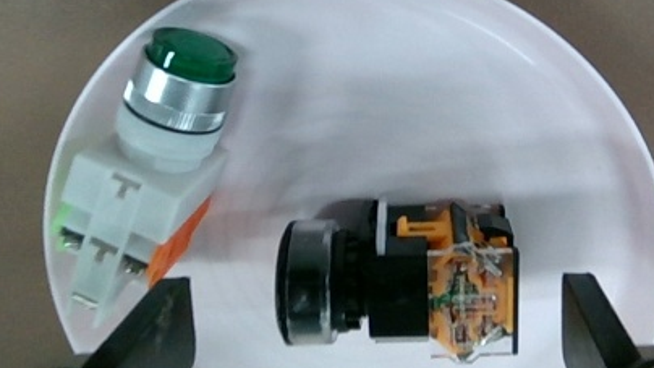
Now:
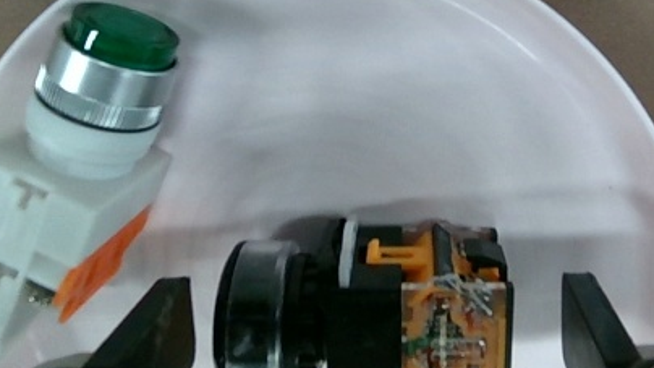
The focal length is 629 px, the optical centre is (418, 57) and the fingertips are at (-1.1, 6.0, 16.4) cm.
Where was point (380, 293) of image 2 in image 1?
[409, 259]
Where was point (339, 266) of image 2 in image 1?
[375, 238]
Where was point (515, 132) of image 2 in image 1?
[516, 121]
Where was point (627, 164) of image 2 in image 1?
[609, 146]
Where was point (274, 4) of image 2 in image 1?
[313, 23]
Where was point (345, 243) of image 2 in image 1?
[379, 220]
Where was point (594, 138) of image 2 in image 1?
[582, 125]
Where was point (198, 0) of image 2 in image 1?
[251, 21]
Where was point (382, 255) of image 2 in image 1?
[410, 229]
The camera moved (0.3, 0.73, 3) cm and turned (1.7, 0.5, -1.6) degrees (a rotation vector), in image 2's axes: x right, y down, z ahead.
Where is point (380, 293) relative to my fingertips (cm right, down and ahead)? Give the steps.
Same point in image 1: (409, 259)
Lens distortion: small
Without the rotation = (409, 259) rotated by (-1.7, -0.5, 1.6) degrees = (397, 279)
Disparity in x = 397 - 380 = 17 px
Pixels from centre = 397 - 418 = -21 px
Depth = (focal length * move right - pixels from centre * move ahead) / disparity = (629 * 0.3 - (-21) * 3) / 17 = (188.7 - (-63)) / 17 = 251.7 / 17 = 14.8 cm
Right of the camera = (x - centre x) * depth / focal length = (380 - 418) * 14.8 / 629 = -0.9 cm
Down from the camera = (y - centre y) * depth / focal length = (293 - 57) * 14.8 / 629 = 5.6 cm
From the fingertips = (right, down, depth) - fingertips = (-0.9, 5.6, 14.8) - (-1.1, 6.0, 16.4) = (0.2, -0.4, -1.6) cm
If I closed now, would that point be between the fingertips? yes
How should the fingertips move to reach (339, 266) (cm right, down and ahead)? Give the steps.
Same point in image 1: (375, 238)
Lens distortion: small
Without the rotation = (375, 238) rotated by (-1.7, -0.5, 1.6) degrees = (364, 257)
Disparity in x = 364 - 339 = 25 px
Pixels from centre = 364 - 418 = -54 px
Depth = (focal length * move right - pixels from centre * move ahead) / disparity = (629 * 0.3 - (-54) * 3) / 25 = (188.7 - (-162)) / 25 = 350.7 / 25 = 14.0 cm
Right of the camera = (x - centre x) * depth / focal length = (339 - 418) * 14.0 / 629 = -1.8 cm
Down from the camera = (y - centre y) * depth / focal length = (266 - 57) * 14.0 / 629 = 4.7 cm
From the fingertips = (right, down, depth) - fingertips = (-1.8, 4.7, 14.0) - (-1.1, 6.0, 16.4) = (-0.7, -1.3, -2.4) cm
If I closed now, would that point be between the fingertips? maybe
